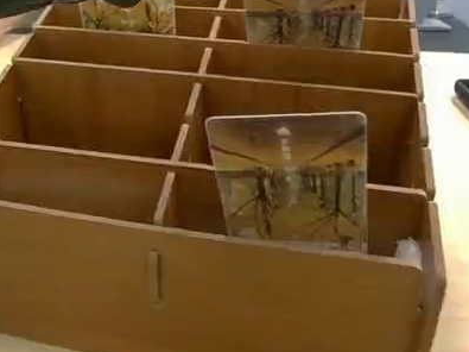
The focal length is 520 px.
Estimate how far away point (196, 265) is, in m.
0.184
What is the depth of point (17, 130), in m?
0.260
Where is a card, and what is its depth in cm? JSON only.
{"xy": [287, 177], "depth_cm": 17.9}
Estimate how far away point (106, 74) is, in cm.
24.3
